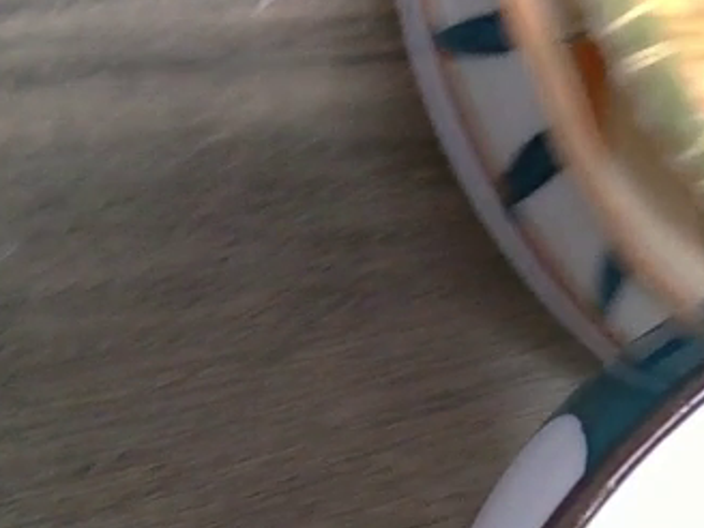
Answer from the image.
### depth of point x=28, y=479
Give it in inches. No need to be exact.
Roughly 5 in from the viewpoint.

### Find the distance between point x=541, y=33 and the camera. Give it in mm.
129 mm or so.

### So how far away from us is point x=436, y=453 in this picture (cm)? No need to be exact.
Estimated at 15 cm.

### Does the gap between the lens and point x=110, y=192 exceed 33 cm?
No.

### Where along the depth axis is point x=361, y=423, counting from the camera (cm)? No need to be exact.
About 15 cm from the camera.

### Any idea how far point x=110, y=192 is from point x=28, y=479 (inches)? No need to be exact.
It's about 2 in.

